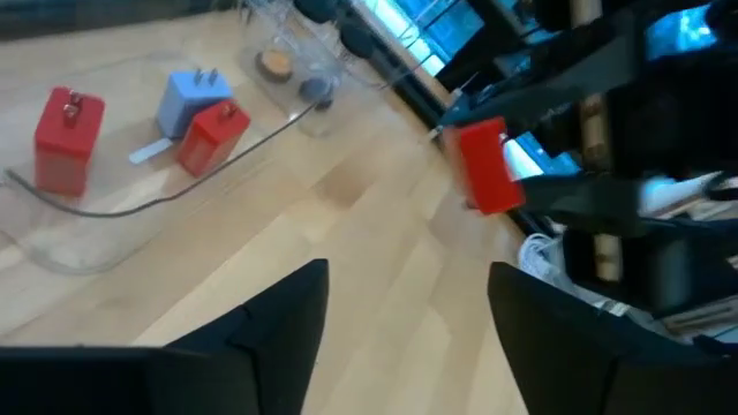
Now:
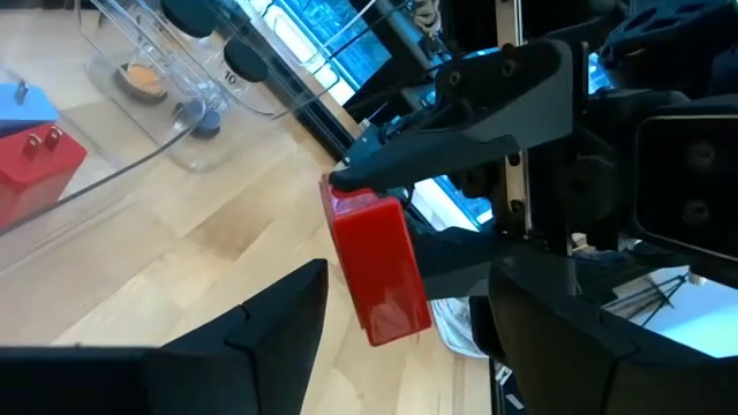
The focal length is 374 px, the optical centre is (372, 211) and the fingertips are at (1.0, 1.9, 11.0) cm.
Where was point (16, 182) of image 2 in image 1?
[214, 140]
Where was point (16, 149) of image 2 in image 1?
[214, 116]
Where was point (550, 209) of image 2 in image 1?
[619, 148]
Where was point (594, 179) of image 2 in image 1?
[657, 114]
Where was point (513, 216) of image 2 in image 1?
[591, 160]
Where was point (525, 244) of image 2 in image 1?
[605, 175]
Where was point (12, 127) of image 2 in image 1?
[208, 101]
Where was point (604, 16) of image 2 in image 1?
out of view
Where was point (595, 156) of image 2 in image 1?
[657, 99]
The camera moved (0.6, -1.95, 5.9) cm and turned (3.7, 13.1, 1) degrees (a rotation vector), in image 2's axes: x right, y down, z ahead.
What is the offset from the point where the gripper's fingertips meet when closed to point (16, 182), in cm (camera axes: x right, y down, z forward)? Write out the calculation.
Match in image 1: (214, 140)
Lens distortion: small
Without the rotation = (214, 140) rotated by (-3.7, -13.1, -1) degrees = (102, 161)
Shift in x = 102 - 16 = 86 px
Pixels from centre = 102 - 372 = -270 px
Depth = (focal length × move right - pixels from centre × move ahead) / shift = (374 × 0.6 - (-270) × 5.9) / 86 = (224.4 - (-1593)) / 86 = 1817.4 / 86 = 21.1 cm
Right of the camera ≈ -20.3 cm
Down from the camera ≈ -1.6 cm
From the fingertips = (right, down, depth) - fingertips = (-20.3, -1.6, 21.1) - (1.0, 1.9, 11.0) = (-21.3, -3.5, 10.1) cm
Between the fingers? no
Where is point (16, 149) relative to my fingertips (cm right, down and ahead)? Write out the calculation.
Match in image 1: (214, 116)
Lens distortion: small
Without the rotation = (214, 116) rotated by (-3.7, -13.1, -1) degrees = (102, 134)
Shift in x = 102 - 16 = 86 px
Pixels from centre = 102 - 372 = -270 px
Depth = (focal length × move right - pixels from centre × move ahead) / shift = (374 × 0.6 - (-270) × 5.9) / 86 = (224.4 - (-1593)) / 86 = 1817.4 / 86 = 21.1 cm
Right of the camera ≈ -20.3 cm
Down from the camera ≈ -3.5 cm
From the fingertips = (right, down, depth) - fingertips = (-20.3, -3.5, 21.1) - (1.0, 1.9, 11.0) = (-21.3, -5.4, 10.1) cm
Between the fingers? no
